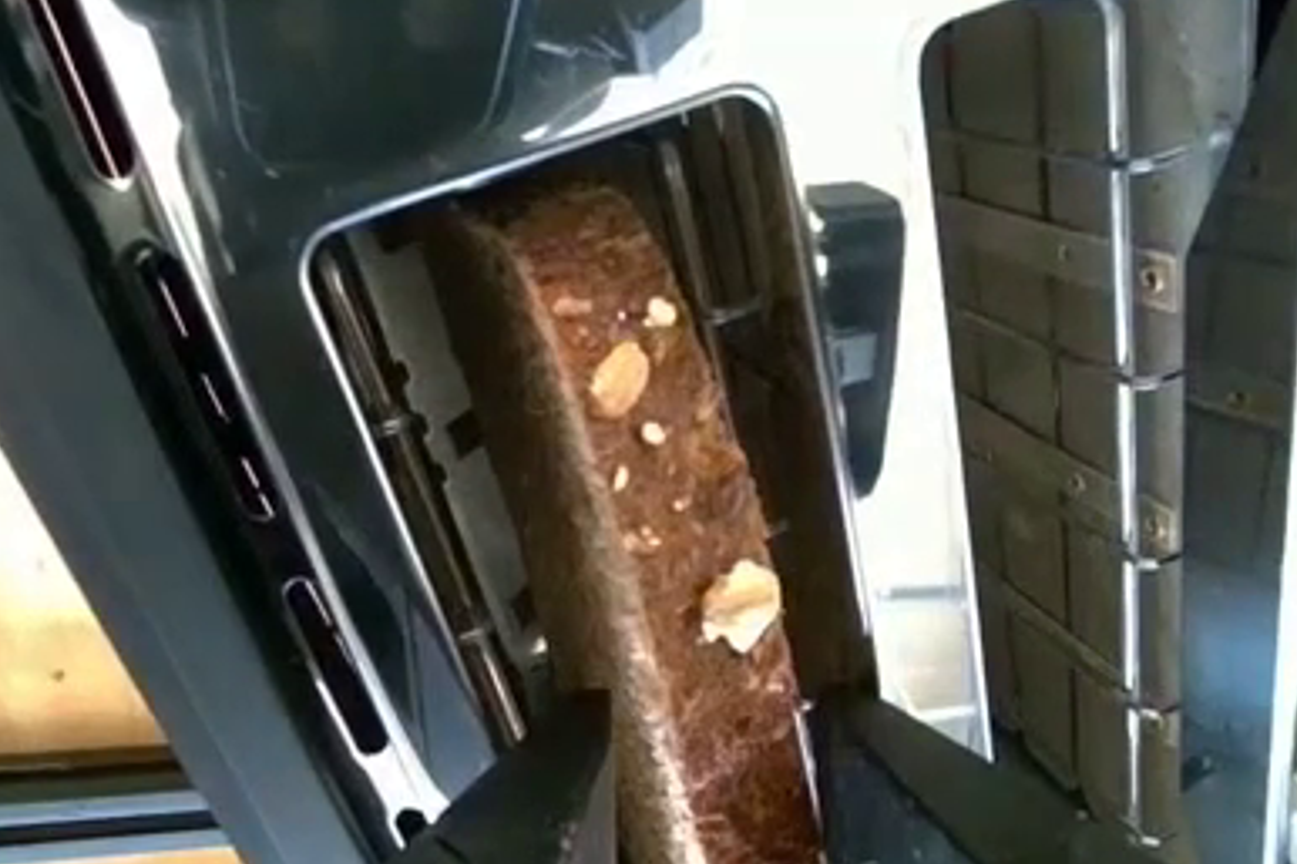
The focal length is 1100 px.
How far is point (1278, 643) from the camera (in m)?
0.115
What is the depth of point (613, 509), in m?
0.085
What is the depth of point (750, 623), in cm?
9.3
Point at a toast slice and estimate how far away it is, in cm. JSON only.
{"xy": [666, 603], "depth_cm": 8.9}
